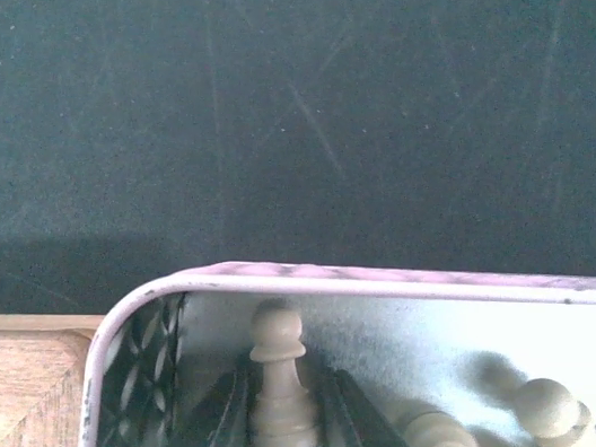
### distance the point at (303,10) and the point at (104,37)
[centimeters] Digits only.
4.9

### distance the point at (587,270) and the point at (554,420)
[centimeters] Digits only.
3.8

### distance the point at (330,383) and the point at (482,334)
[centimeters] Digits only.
3.7

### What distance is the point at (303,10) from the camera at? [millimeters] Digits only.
109

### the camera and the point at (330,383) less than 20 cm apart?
yes

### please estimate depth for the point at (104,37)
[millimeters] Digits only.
108

